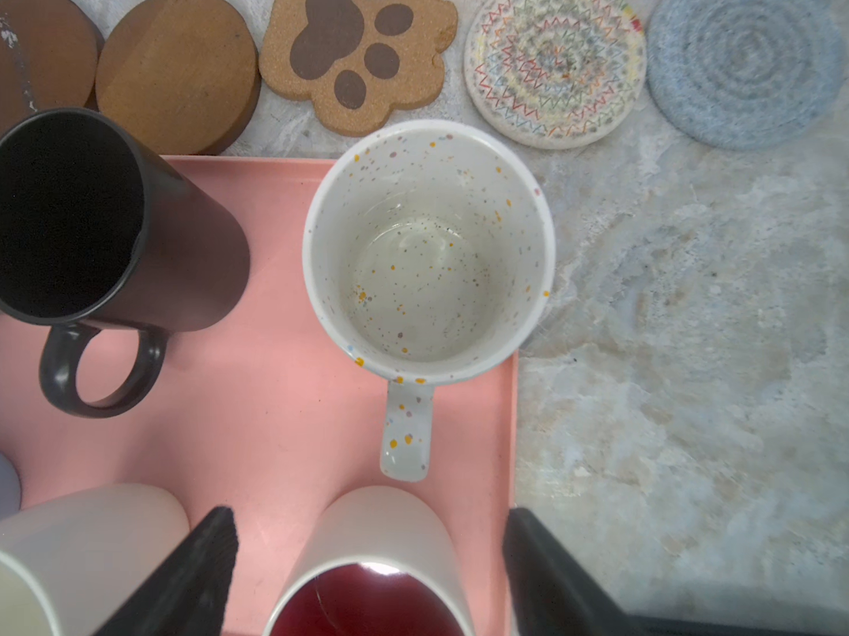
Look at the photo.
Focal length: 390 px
How far does the speckled cream mug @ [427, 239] sit to either side of the jaws? Measure in centimeters. Reply in plain English. 3.6 cm to the right to line up with the speckled cream mug.
In image terms, is the blue coaster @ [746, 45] left of the end effector? No
Given the wrist camera frame, should the end effector be moved up or down to point directly at the blue coaster? Tell me briefly. Up.
How far forward along the tool axis does the speckled cream mug sit relative to the gripper's fingertips? Measure in centimeters. Tell me briefly. Still 15.7 cm.
Depth of the blue coaster from the viewer? Measure in centimeters. Tell me briefly. It's 22.1 cm away.
